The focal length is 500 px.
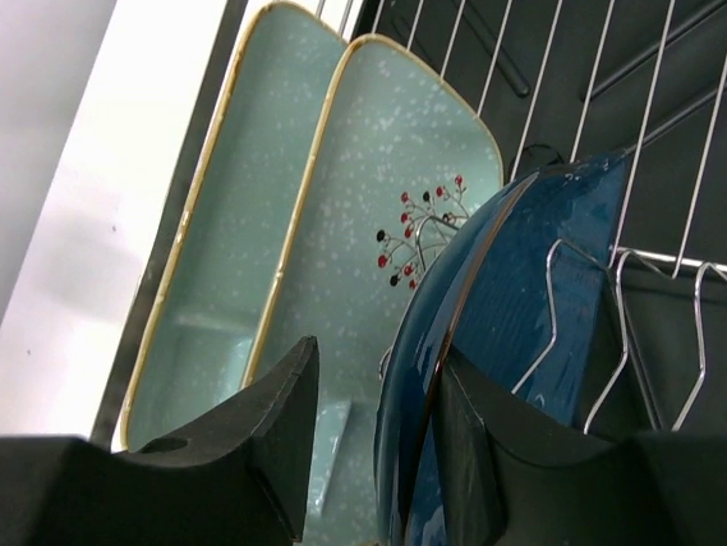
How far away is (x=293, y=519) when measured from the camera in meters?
0.10

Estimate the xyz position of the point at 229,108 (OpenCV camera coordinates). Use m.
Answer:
(-0.056, -0.068, 0.211)

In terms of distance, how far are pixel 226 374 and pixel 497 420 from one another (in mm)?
167

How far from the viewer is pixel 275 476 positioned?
84mm

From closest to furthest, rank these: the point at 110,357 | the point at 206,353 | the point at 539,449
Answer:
the point at 539,449, the point at 206,353, the point at 110,357

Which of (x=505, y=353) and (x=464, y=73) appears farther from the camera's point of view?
(x=464, y=73)

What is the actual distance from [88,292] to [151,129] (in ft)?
0.58

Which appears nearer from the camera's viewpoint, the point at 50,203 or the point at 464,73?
the point at 464,73

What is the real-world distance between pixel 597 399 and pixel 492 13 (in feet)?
0.86

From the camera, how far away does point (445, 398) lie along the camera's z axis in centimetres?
11.3

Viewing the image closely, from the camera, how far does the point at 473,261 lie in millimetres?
136

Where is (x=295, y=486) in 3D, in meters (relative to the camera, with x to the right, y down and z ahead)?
(-0.014, 0.044, 0.105)

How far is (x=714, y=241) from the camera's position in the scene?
23.7 centimetres

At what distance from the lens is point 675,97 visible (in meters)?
0.27

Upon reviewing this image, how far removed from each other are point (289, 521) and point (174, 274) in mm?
132

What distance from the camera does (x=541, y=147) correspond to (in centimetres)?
31.2

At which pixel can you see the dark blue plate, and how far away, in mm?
(527, 294), 197 mm

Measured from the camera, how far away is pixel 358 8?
14.73 inches
